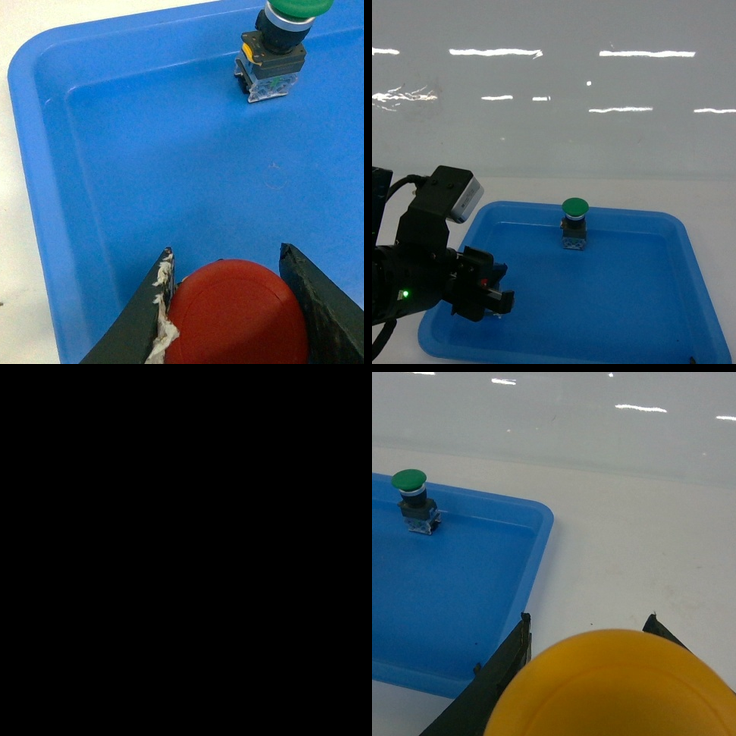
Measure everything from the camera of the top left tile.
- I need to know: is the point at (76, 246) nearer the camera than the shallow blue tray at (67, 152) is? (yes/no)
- Yes
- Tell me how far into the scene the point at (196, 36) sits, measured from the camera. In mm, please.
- 215 mm
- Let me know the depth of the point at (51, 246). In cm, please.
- 13.9 cm
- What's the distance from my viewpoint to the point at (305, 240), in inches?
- 6.9 in
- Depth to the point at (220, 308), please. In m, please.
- 0.077 m
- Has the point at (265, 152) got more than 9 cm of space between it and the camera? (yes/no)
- Yes
